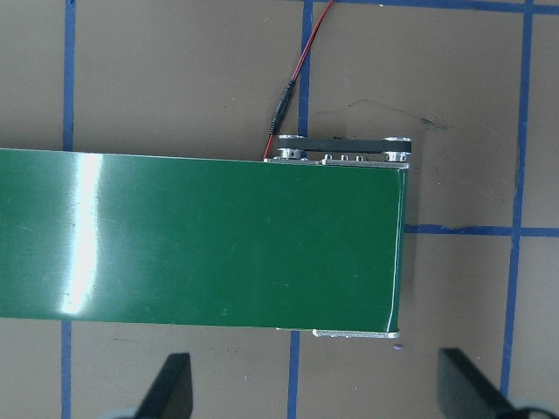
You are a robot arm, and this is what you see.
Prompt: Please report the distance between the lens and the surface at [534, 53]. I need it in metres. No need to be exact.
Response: The surface at [534, 53] has a depth from the camera of 0.43 metres.

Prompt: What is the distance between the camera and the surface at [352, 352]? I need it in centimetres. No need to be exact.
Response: From the lens, the surface at [352, 352] is about 45 centimetres away.

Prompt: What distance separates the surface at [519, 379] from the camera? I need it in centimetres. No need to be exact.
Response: The estimated depth of the surface at [519, 379] from the camera is 46 centimetres.

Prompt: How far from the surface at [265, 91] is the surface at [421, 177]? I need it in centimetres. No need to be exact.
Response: The distance separating the surface at [421, 177] and the surface at [265, 91] is roughly 19 centimetres.

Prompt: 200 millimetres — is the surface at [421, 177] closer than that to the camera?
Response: no

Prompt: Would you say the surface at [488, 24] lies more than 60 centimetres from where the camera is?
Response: no

